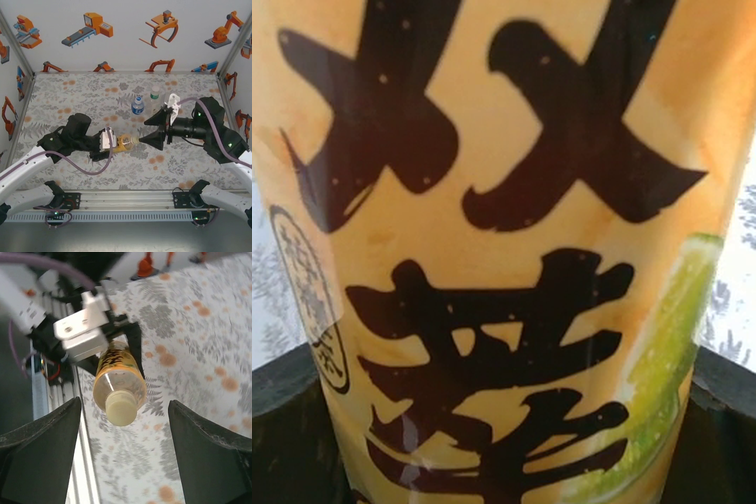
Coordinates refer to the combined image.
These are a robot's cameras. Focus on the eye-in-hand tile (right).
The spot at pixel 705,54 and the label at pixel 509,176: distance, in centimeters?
2.1 centimeters.
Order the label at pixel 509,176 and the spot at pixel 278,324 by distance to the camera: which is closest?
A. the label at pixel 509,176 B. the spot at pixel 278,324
A.
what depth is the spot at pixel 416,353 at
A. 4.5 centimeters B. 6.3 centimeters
B.
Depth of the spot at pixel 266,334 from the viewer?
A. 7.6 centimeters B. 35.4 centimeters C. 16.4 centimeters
B.
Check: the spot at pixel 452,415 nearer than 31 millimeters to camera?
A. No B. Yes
A.
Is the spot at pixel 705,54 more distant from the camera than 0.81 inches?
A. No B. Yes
B.
